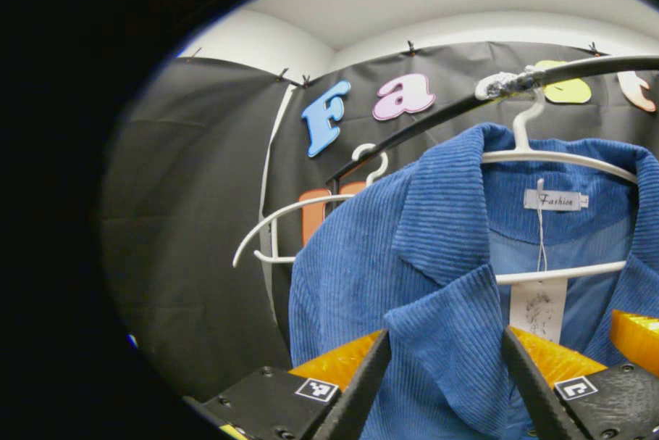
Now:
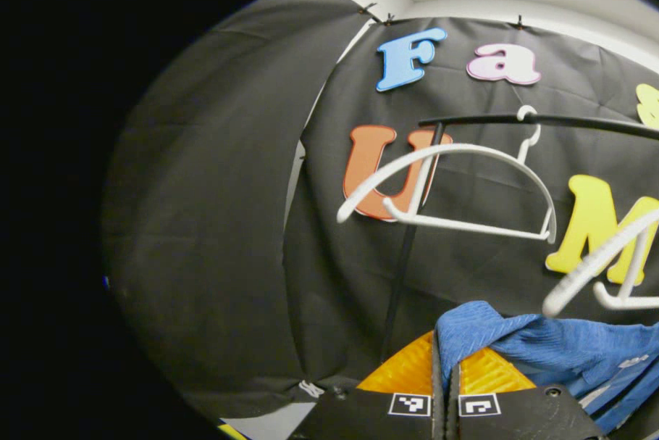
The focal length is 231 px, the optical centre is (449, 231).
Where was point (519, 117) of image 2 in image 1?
[357, 157]
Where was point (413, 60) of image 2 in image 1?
[329, 120]
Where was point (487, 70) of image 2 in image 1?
[389, 109]
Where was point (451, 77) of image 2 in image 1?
[362, 126]
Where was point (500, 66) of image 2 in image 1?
[399, 100]
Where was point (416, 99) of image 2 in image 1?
[339, 157]
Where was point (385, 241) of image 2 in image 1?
hidden
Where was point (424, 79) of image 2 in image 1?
[341, 136]
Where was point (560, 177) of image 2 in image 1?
hidden
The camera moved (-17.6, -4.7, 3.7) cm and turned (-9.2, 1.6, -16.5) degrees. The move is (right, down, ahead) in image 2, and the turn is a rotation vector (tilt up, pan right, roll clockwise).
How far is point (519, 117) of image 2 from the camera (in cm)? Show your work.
Match in image 1: (357, 157)
Lens distortion: too large to triangulate
Depth: about 23.2 cm
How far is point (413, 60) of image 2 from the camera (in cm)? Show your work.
Match in image 1: (329, 120)
Lens distortion: too large to triangulate
Depth: about 53.4 cm
